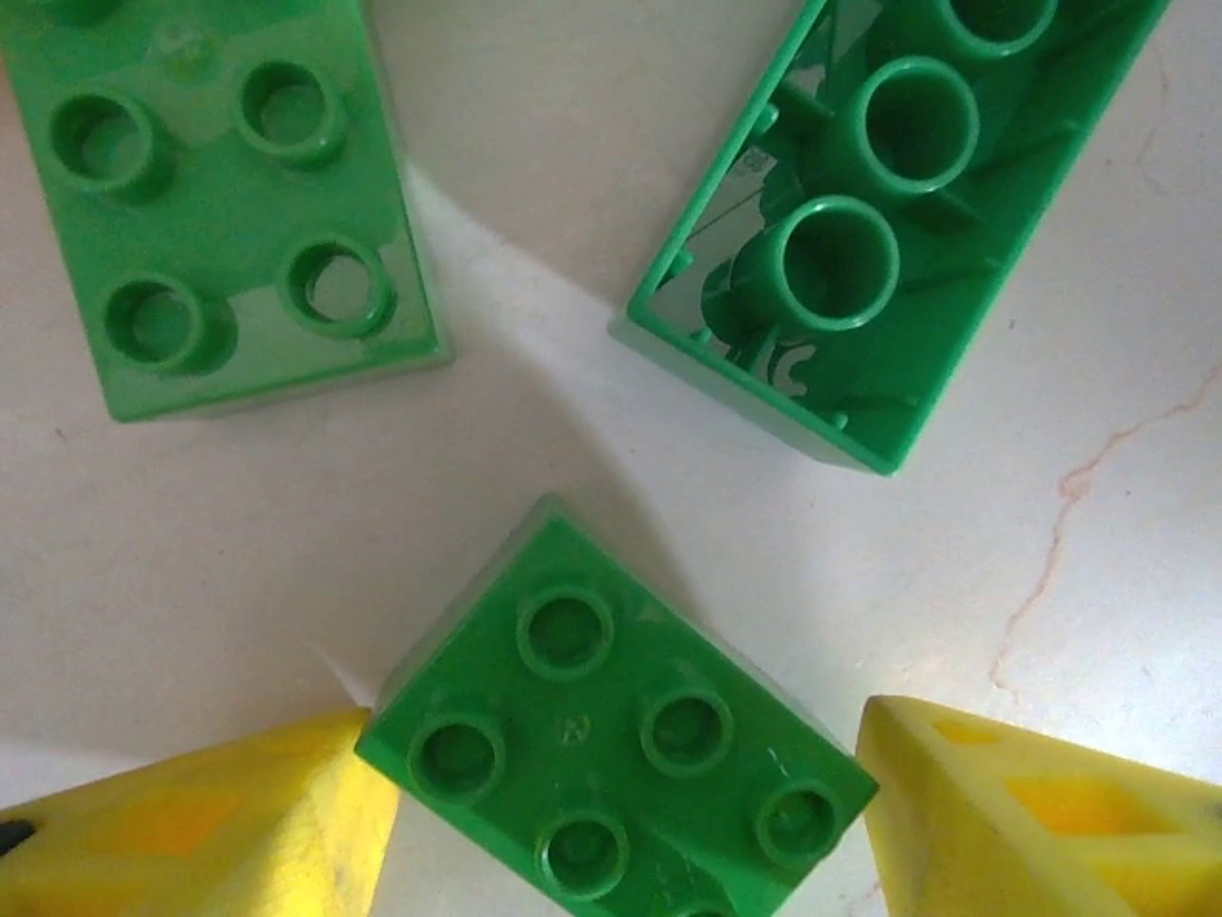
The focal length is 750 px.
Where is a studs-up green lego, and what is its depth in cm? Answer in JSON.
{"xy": [214, 144], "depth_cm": 6.7}
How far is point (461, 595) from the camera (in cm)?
9.1
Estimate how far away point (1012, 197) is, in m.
0.076
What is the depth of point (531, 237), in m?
0.091
